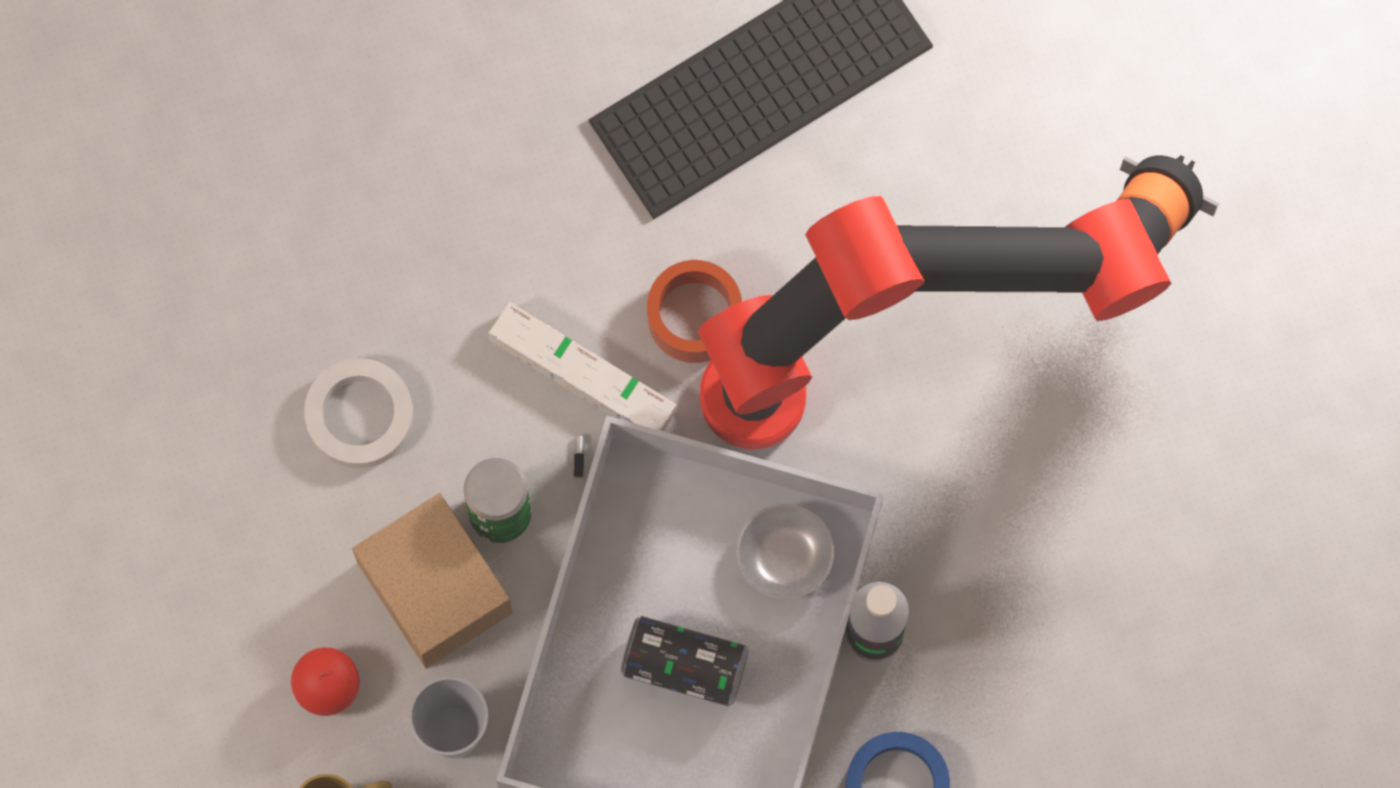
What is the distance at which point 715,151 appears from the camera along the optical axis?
4.939 m

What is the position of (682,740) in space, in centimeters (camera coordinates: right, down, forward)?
(-1.8, 36.1, 480.1)

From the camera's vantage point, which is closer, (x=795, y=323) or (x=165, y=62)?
(x=795, y=323)

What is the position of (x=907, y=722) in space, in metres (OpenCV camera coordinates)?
(0.216, 0.343, 4.809)

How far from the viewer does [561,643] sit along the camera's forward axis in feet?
15.831

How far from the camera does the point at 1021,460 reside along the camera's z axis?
4876mm

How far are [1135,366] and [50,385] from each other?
1.152 metres

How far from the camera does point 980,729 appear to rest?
480.7 centimetres

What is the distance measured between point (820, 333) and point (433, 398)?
50.1 centimetres

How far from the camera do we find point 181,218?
4938mm

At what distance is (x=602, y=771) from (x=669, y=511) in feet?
0.935

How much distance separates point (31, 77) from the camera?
4.975 metres

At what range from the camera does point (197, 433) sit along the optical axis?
488.2 centimetres

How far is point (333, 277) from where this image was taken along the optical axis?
4923mm

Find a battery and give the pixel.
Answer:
(579, 456)

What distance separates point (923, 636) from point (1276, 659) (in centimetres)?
37.0

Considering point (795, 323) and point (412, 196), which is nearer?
point (795, 323)
